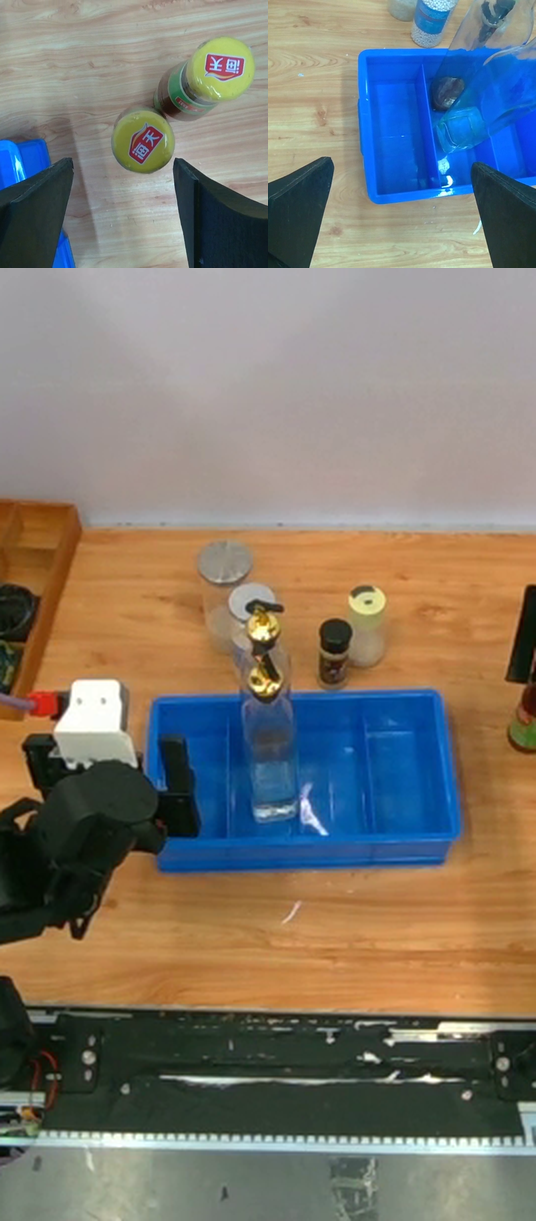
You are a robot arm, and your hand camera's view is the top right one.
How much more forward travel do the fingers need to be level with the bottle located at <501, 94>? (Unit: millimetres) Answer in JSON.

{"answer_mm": 83}

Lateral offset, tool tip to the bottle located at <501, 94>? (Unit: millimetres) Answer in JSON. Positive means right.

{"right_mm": 87}

